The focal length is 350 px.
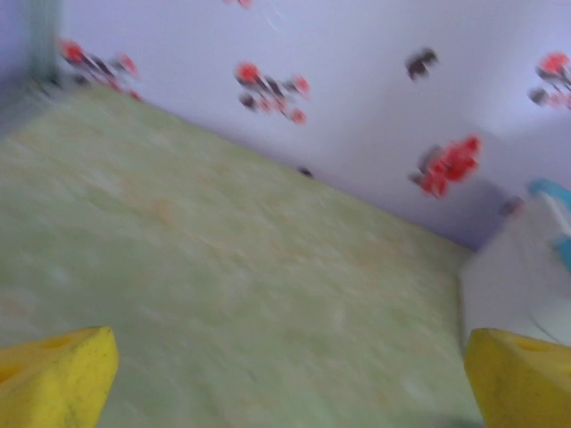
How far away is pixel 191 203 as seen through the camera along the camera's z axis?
1.342 feet

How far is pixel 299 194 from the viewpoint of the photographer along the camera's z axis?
1.712ft

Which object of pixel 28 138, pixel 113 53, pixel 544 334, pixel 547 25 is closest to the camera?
pixel 544 334

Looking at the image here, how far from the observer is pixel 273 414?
10.99 inches

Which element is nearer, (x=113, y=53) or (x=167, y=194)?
(x=167, y=194)

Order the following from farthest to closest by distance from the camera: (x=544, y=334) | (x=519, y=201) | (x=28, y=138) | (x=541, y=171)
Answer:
1. (x=519, y=201)
2. (x=541, y=171)
3. (x=28, y=138)
4. (x=544, y=334)

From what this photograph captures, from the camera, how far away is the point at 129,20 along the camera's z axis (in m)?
0.46

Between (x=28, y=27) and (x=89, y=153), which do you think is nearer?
(x=89, y=153)

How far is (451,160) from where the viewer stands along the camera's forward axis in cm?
55.2

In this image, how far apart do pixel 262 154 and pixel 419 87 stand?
0.25 m

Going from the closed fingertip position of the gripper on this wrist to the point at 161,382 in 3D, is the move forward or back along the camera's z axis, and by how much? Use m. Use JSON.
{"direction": "forward", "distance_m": 0.165}

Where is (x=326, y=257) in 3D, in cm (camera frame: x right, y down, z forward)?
(5.1, 5.5, 44.6)

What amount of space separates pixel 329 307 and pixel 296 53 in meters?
0.33

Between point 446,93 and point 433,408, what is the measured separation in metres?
0.40

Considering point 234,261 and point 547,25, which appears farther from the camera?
point 547,25

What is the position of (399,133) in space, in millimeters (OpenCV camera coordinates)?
(172, -122, 529)

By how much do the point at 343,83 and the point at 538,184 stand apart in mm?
291

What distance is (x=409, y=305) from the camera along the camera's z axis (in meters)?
0.45

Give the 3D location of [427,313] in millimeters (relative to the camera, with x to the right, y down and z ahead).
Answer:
(185, 130, 454)

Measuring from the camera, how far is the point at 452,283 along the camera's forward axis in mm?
533

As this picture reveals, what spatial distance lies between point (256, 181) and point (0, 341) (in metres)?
0.33

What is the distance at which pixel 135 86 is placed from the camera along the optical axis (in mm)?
512

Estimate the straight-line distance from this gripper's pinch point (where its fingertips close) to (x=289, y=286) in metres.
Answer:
0.29

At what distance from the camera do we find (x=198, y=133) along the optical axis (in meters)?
0.52

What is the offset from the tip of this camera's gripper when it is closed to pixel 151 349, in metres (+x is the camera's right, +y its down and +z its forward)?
(-0.107, 0.077, 0.179)

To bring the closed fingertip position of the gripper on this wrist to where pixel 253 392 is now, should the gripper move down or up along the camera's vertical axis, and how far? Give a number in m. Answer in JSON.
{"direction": "down", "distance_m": 0.116}

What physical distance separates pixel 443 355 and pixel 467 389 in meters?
0.04
